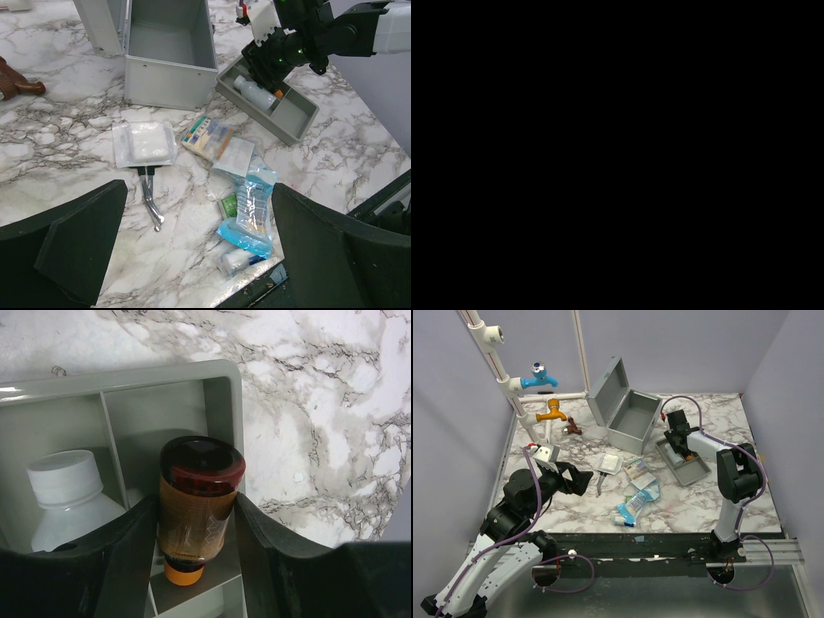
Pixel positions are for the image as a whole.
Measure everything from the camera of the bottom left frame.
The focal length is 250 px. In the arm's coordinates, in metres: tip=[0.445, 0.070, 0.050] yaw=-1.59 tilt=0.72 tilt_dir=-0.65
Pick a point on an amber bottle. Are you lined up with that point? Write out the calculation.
Amber bottle: pixel (200, 470)
Where the gripper would land if lowered vertically: (196, 498)
Offset right in the image: about -0.006 m
Offset up in the image: about 0.024 m
Image right, in the arm's axes = (cos(yaw), sin(yaw)) = (cos(-1.59), sin(-1.59)) = (-0.019, -1.000)
Image up, in the arm's axes = (-sin(yaw), cos(yaw)) = (1.000, -0.019)
Move = offset right * image right + offset up * image up = -0.006 * (-0.019, -1.000) + 0.024 * (1.000, -0.019) = (0.024, 0.006) m
Target = tip + move = (0.445, 0.070) + (0.024, 0.006) = (0.469, 0.076) m
Length of the move = sqrt(0.024^2 + 0.006^2) = 0.025 m
Lined up (within 0.02 m)? 0.025 >= 0.02, so no
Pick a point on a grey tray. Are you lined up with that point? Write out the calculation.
Grey tray: pixel (235, 394)
Where the gripper would land if lowered vertically: (196, 498)
Offset right in the image: about 0.025 m
Offset up in the image: about 0.058 m
Image right, in the arm's axes = (cos(yaw), sin(yaw)) = (cos(-1.59), sin(-1.59)) = (-0.019, -1.000)
Image up, in the arm's axes = (-sin(yaw), cos(yaw)) = (1.000, -0.019)
Move = offset right * image right + offset up * image up = 0.025 * (-0.019, -1.000) + 0.058 * (1.000, -0.019) = (0.058, -0.026) m
Target = tip + move = (0.445, 0.070) + (0.058, -0.026) = (0.503, 0.044) m
Length of the move = sqrt(0.058^2 + (-0.026)^2) = 0.064 m
Lined up (within 0.02 m)? 0.064 >= 0.02, so no
